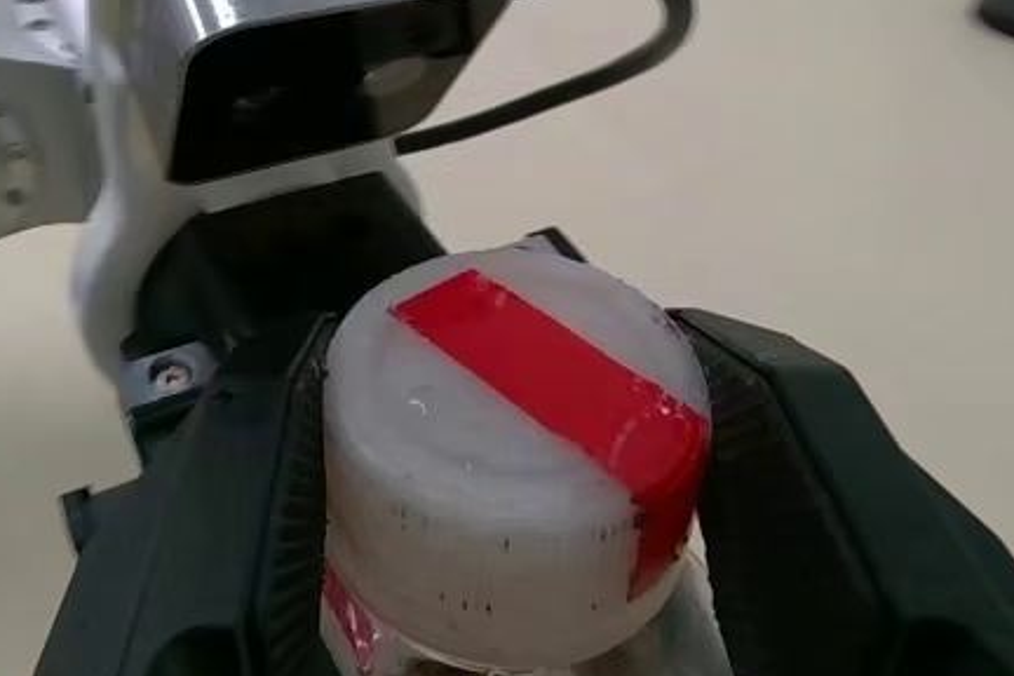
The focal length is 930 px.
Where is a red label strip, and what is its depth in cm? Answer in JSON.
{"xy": [641, 435], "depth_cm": 8.2}
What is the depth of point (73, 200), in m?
0.204
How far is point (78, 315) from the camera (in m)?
0.163
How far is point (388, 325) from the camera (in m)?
0.094
